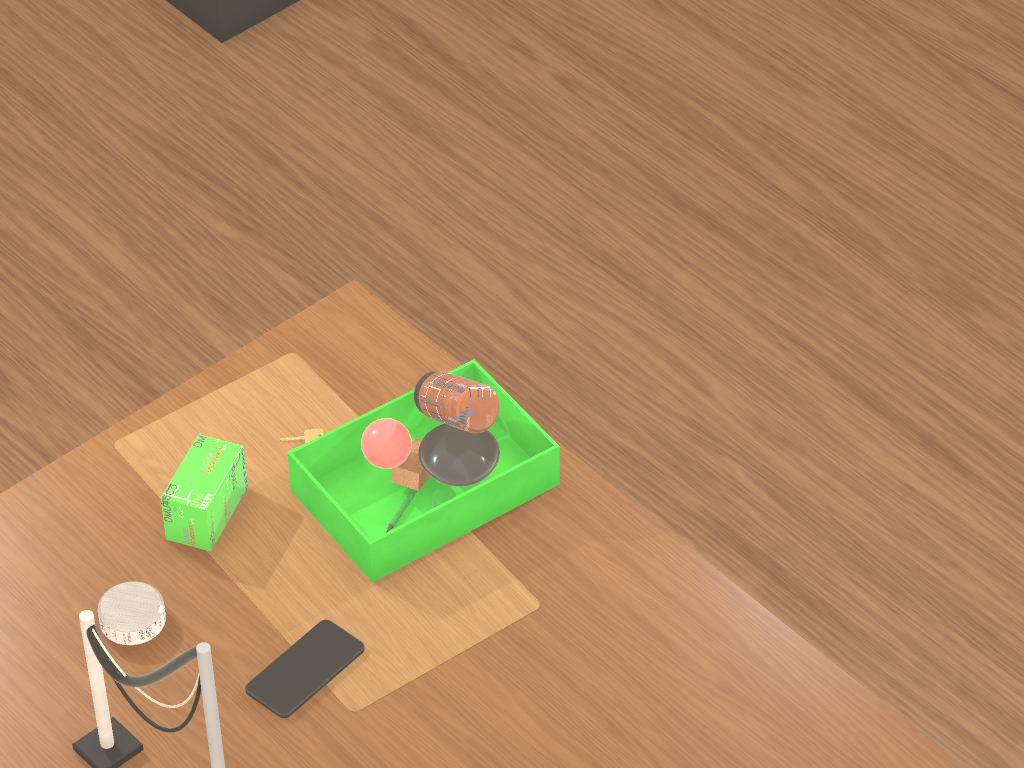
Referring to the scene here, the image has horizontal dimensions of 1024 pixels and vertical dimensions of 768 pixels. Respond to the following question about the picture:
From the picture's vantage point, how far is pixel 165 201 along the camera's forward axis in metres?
5.648

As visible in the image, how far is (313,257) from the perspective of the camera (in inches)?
218.21

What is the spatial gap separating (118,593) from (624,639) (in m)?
0.654

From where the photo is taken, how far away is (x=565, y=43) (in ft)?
19.500

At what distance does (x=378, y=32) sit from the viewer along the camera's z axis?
5.972 meters

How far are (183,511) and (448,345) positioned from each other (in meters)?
1.295

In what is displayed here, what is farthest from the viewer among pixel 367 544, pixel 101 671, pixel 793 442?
pixel 793 442

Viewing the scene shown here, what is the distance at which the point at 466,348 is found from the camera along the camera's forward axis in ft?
17.654

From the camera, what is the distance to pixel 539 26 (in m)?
5.979

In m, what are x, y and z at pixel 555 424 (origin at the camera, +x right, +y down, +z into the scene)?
(0.072, 0.067, 5.254)

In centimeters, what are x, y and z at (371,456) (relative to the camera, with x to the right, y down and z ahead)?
(-18.6, 9.6, 420.1)

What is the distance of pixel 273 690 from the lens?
401.7 centimetres

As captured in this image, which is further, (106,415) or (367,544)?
(106,415)

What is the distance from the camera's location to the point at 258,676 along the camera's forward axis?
4.034 m

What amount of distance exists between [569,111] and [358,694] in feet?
6.618

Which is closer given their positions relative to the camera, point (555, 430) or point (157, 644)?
point (157, 644)

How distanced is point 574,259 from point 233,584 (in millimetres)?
1533
